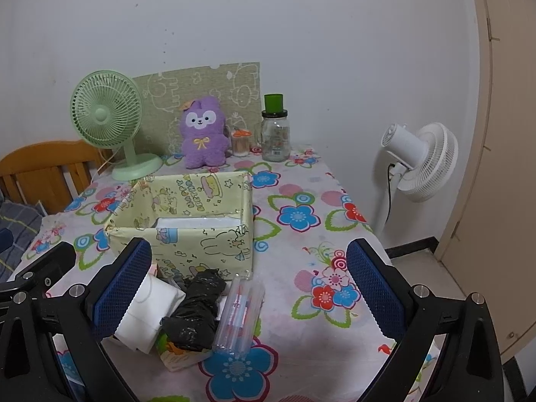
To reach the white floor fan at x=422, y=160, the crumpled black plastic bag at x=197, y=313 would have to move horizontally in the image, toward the right.
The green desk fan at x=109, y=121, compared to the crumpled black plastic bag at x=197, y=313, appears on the left side in the image.
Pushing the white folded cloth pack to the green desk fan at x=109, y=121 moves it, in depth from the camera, farther
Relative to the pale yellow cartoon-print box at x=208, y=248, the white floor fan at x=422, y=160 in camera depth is farther.
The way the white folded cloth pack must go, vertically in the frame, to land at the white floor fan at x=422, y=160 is up.
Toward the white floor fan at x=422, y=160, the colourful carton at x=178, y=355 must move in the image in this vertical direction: up.
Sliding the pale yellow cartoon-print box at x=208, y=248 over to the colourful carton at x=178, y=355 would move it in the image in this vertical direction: down.
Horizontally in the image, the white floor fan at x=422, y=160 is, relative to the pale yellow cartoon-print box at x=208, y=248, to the right.
